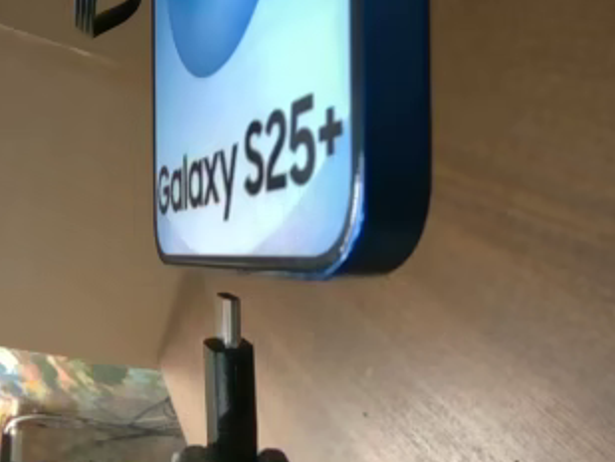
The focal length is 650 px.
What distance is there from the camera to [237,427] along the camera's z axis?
9.1 centimetres

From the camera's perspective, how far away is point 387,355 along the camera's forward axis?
1.475 ft

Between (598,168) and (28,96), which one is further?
(28,96)

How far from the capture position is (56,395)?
2634mm

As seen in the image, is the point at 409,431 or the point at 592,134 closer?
the point at 592,134

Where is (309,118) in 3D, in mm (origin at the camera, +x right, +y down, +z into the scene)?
(0, -11, 65)

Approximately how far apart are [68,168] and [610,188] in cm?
63.6

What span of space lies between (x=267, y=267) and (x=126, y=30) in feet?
2.494

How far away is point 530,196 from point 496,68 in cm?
9.4

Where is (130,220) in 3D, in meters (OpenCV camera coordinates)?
(-0.233, -0.014, 0.829)

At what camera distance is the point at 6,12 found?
2.320 ft

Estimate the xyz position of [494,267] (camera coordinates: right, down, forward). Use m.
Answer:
(0.106, 0.021, 0.380)

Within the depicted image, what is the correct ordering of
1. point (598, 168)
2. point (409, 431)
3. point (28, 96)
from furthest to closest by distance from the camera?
point (28, 96) → point (409, 431) → point (598, 168)

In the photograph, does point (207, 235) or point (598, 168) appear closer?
point (207, 235)

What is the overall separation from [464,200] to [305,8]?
1.189ft

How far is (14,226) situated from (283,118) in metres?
0.791

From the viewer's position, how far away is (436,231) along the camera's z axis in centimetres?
43.2

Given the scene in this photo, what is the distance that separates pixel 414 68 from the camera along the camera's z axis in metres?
0.059

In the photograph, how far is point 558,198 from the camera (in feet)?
1.155

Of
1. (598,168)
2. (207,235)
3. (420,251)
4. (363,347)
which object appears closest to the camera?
(207,235)

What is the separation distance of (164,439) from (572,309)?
252.6 centimetres

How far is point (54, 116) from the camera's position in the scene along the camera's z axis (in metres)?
0.757

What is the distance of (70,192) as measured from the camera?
2.589 ft
